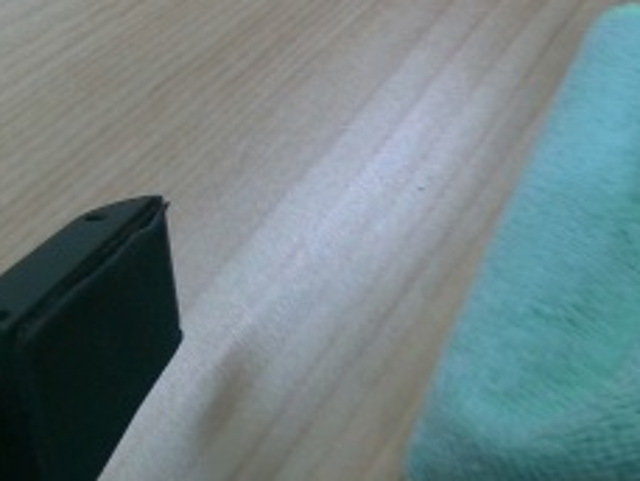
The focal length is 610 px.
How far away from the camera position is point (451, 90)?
15.9 centimetres

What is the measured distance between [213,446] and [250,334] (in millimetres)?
24

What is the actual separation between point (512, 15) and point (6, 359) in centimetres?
15.6

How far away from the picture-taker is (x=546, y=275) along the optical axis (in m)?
0.114

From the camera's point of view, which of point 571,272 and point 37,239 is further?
point 37,239

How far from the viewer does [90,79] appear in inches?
6.32

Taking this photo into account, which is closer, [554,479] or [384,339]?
[554,479]

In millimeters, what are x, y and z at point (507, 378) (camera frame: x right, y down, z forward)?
(33, 24, 103)

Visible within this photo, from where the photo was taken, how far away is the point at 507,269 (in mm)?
119

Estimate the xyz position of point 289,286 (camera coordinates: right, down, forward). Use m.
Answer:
(-0.006, 0.010, 0.140)

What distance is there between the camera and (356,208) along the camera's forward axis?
0.147m

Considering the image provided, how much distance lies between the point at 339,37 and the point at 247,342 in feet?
0.281

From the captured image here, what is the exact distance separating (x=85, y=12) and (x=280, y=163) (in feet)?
0.226

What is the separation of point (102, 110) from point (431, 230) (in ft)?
0.284

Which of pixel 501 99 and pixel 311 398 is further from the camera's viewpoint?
pixel 501 99

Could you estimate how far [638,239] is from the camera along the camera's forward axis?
11.3 cm

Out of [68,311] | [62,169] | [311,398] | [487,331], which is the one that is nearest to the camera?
[68,311]

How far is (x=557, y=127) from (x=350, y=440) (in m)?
0.084

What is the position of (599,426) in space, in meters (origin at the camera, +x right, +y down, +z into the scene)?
(0.043, 0.029, 0.089)

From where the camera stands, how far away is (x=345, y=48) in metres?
0.164

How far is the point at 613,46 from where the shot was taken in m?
0.137

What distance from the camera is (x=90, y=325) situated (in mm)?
77

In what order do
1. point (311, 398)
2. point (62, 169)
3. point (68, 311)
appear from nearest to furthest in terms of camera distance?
point (68, 311), point (311, 398), point (62, 169)
